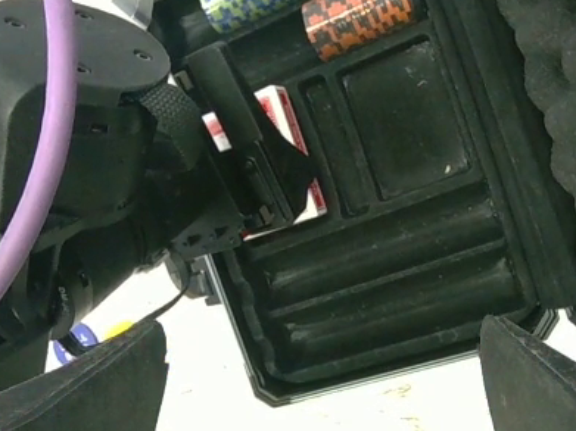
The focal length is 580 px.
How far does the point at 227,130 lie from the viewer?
315mm

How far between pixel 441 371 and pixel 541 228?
5.67 inches

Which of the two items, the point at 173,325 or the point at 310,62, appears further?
the point at 173,325

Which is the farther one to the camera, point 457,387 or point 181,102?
point 457,387

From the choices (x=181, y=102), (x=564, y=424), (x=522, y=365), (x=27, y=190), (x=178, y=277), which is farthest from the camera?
(x=178, y=277)

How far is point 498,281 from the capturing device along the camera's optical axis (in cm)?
38.0

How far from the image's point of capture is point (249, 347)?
413 mm

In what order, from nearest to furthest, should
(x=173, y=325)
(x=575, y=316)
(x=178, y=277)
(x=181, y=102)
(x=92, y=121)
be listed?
(x=92, y=121) → (x=181, y=102) → (x=575, y=316) → (x=178, y=277) → (x=173, y=325)

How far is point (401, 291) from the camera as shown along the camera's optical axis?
1.319ft

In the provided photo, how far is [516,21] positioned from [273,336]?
0.262m

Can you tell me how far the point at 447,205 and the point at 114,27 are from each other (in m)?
0.253

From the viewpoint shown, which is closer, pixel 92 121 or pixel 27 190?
pixel 27 190

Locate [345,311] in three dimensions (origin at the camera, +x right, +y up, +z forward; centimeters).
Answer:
(4.2, -7.0, 41.8)

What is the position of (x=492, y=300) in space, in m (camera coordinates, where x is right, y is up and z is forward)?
(0.140, -0.058, 0.381)

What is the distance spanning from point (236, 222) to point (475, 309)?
18.0cm

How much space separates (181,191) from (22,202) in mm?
127

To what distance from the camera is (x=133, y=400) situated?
0.127 metres

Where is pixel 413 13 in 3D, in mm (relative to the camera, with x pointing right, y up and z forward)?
(79, 127, 367)

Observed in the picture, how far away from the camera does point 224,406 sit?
18.86 inches

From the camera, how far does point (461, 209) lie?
1.281 feet

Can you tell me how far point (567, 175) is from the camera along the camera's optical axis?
1.053 ft

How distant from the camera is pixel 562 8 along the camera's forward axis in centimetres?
30.0

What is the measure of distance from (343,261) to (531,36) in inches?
7.65
